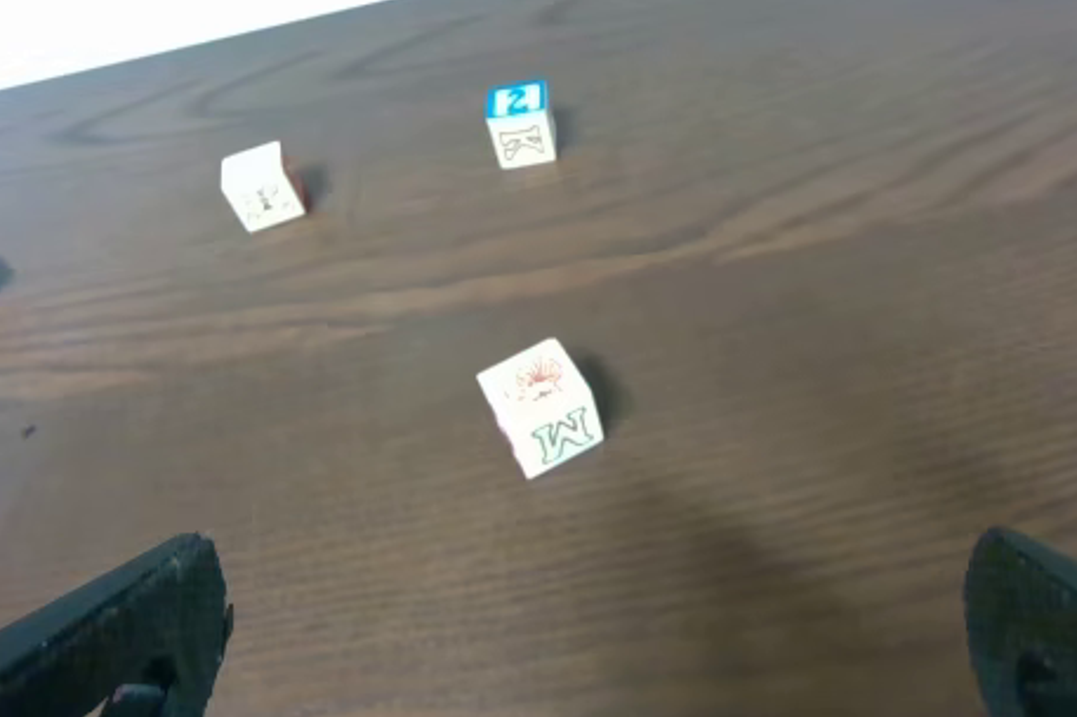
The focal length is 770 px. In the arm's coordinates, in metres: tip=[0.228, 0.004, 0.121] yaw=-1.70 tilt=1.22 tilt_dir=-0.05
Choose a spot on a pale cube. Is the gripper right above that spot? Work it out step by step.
Pale cube: pixel (540, 399)
Spot straight below the gripper: below the picture
Gap right in the picture ~ -0.036 m
Gap up in the picture ~ 0.115 m
Picture right, in the arm's axes = (cos(yaw), sin(yaw)) = (cos(-1.70), sin(-1.70)) = (-0.129, -0.992)
Picture up, in the arm's axes = (-sin(yaw), cos(yaw)) = (0.992, -0.129)
Move = gap right * picture right + gap up * picture up = -0.036 * (-0.129, -0.992) + 0.115 * (0.992, -0.129) = (0.119, 0.021) m
Goal = tip + move = (0.228, 0.004) + (0.119, 0.021) = (0.347, 0.025) m
Distance to move = sqrt(0.119**2 + 0.021**2) = 0.121 m
Lined up (within 0.02 m)? 0.121 >= 0.02, so no
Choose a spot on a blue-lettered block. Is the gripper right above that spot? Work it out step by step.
Blue-lettered block: pixel (522, 119)
Spot straight below the gripper: below the picture
Gap right in the picture ~ -0.052 m
Gap up in the picture ~ 0.286 m
Picture right, in the arm's axes = (cos(yaw), sin(yaw)) = (cos(-1.70), sin(-1.70)) = (-0.129, -0.992)
Picture up, in the arm's axes = (-sin(yaw), cos(yaw)) = (0.992, -0.129)
Move = gap right * picture right + gap up * picture up = -0.052 * (-0.129, -0.992) + 0.286 * (0.992, -0.129) = (0.290, 0.015) m
Goal = tip + move = (0.228, 0.004) + (0.290, 0.015) = (0.518, 0.019) m
Distance to move = sqrt(0.290**2 + 0.015**2) = 0.290 m
Lined up (within 0.02 m)? 0.290 >= 0.02, so no
